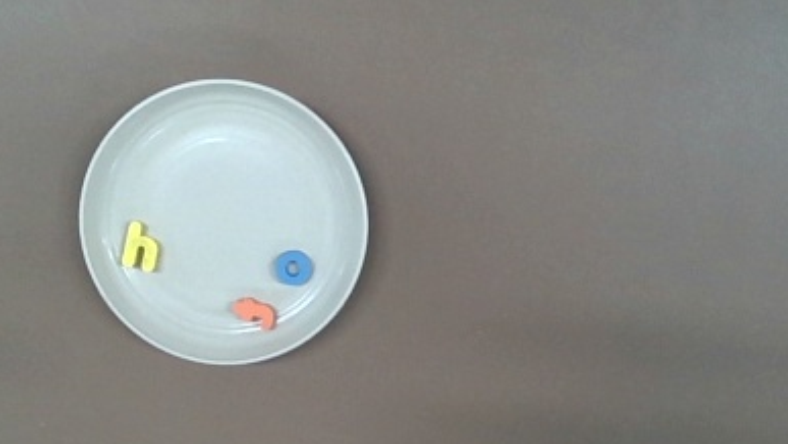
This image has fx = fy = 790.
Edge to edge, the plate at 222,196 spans 199 mm.
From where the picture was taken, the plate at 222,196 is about 558 mm away.
